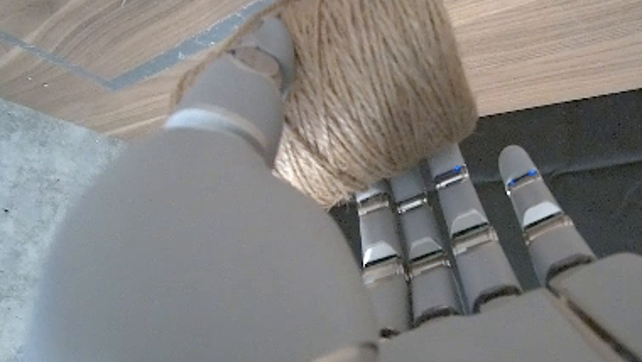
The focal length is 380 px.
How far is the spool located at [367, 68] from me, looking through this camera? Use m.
0.117m
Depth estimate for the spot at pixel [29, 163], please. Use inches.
27.9in
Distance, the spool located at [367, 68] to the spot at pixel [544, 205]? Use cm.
7.7cm
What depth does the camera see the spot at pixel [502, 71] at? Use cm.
37.8cm
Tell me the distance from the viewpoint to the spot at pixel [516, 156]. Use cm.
15.7cm
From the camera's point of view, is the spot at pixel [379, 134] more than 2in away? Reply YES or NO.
YES
